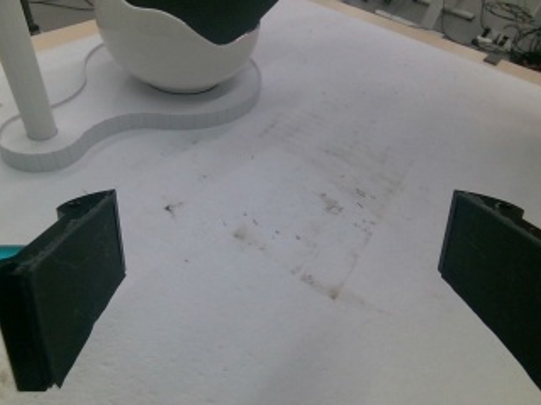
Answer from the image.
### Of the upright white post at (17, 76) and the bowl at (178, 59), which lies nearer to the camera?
Between the upright white post at (17, 76) and the bowl at (178, 59), the lens is nearest to the upright white post.

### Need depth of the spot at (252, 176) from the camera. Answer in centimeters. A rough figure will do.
The spot at (252, 176) is at a depth of 29 cm.

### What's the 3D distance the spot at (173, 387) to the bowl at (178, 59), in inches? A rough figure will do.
The actual distance between the spot at (173, 387) and the bowl at (178, 59) is close to 9 in.

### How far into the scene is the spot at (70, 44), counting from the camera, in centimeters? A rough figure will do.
The camera is separated from the spot at (70, 44) by 37 cm.

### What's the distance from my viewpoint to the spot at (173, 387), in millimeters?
The depth of the spot at (173, 387) is 165 mm.

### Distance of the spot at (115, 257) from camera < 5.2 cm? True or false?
false

